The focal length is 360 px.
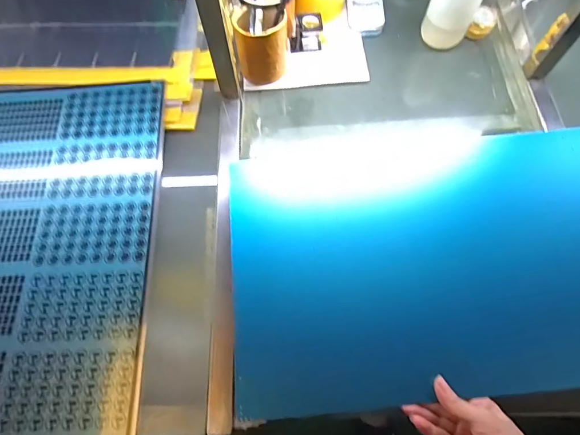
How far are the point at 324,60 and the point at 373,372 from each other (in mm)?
536

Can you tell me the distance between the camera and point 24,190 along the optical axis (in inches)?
21.22

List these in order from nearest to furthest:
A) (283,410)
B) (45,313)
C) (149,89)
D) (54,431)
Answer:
(54,431), (45,313), (283,410), (149,89)

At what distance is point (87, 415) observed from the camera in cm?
42.3

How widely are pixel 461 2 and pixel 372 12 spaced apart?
0.500 ft

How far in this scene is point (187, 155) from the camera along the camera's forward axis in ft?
1.838

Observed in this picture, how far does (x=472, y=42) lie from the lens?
25.81 inches

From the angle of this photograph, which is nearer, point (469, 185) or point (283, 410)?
point (283, 410)

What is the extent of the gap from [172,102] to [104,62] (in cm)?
15.9

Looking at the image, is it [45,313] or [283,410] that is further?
[283,410]

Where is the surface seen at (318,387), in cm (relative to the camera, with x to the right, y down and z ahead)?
(4.3, 26.2, 55.9)

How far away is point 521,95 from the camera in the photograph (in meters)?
0.607

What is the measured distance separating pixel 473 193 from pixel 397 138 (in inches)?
6.44

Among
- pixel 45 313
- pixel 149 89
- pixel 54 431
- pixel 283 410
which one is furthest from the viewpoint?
pixel 149 89

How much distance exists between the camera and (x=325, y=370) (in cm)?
57.1

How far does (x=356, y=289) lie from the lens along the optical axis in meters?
0.617

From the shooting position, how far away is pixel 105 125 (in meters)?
0.575

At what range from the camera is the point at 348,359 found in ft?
1.916

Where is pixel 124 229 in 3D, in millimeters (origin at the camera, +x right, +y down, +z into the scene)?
(-239, 18, 511)

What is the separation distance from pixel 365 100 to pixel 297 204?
0.677 feet

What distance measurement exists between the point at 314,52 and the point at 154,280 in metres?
0.476

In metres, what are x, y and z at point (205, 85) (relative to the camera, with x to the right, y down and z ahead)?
(-0.147, -0.229, 0.618)
